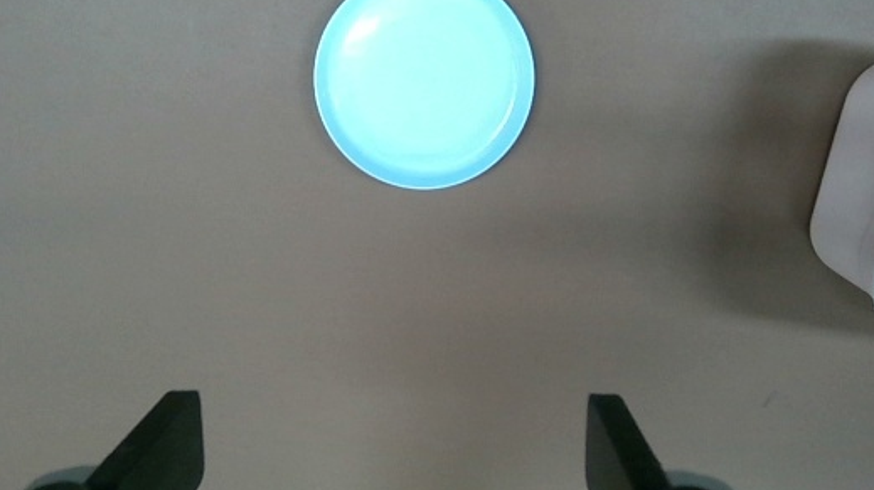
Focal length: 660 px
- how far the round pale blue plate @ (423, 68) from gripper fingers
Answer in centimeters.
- 42.9 cm
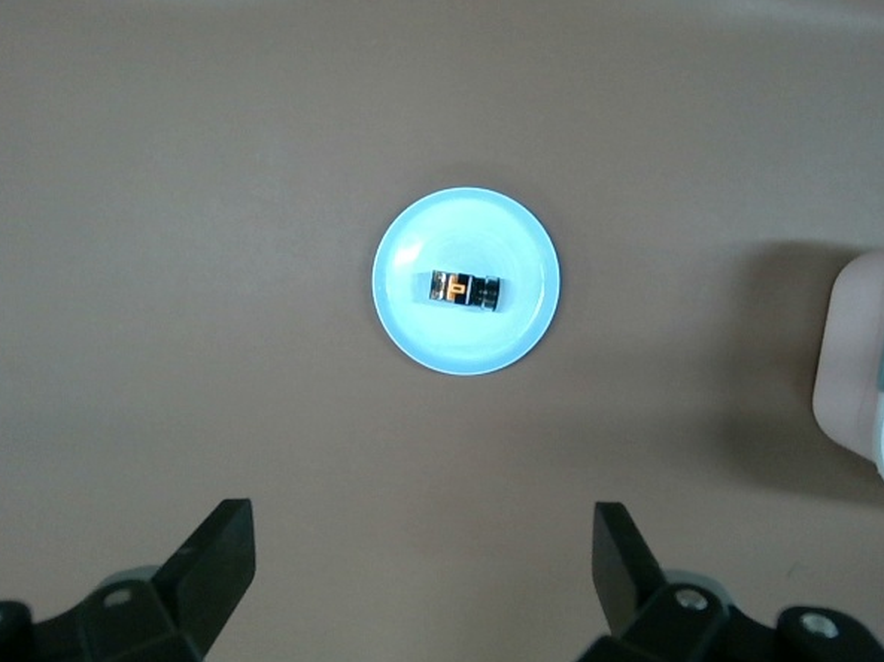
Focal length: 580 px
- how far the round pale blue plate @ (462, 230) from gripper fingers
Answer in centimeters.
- 44.6 cm
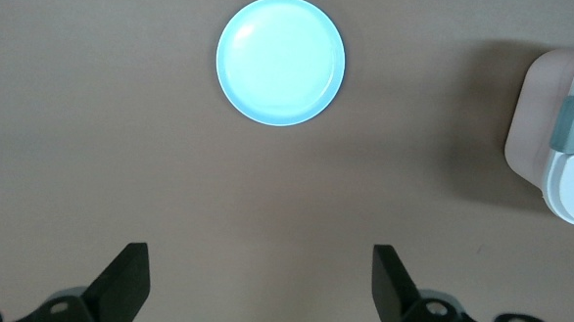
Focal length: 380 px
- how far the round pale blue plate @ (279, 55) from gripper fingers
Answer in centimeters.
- 42.7 cm
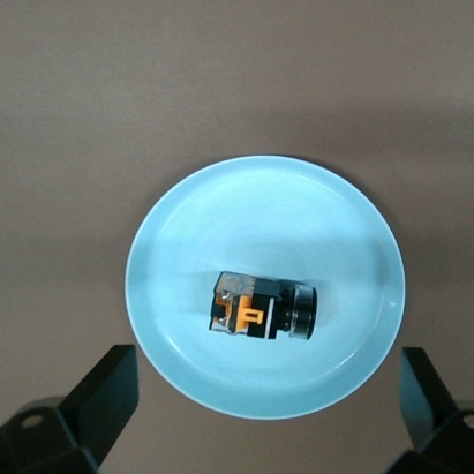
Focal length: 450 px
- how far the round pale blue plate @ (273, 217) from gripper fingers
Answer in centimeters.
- 14.7 cm
